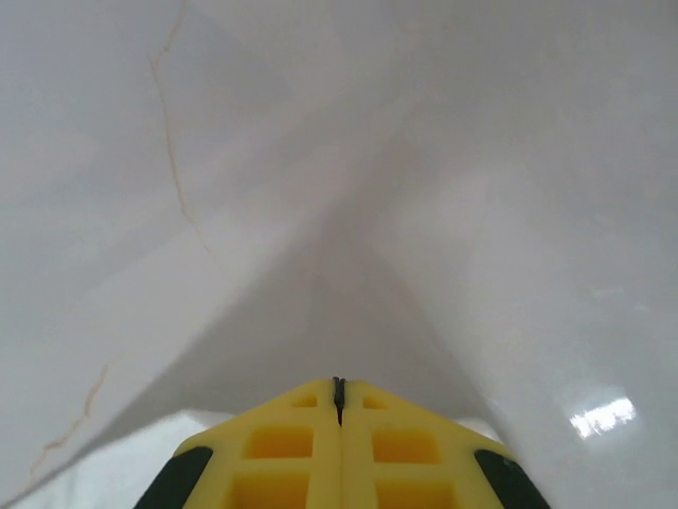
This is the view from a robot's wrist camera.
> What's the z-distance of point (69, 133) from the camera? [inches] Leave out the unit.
5.7
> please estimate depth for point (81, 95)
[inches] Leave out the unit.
5.5
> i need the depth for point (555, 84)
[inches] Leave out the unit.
4.8
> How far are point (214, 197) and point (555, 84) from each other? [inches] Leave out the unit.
4.4
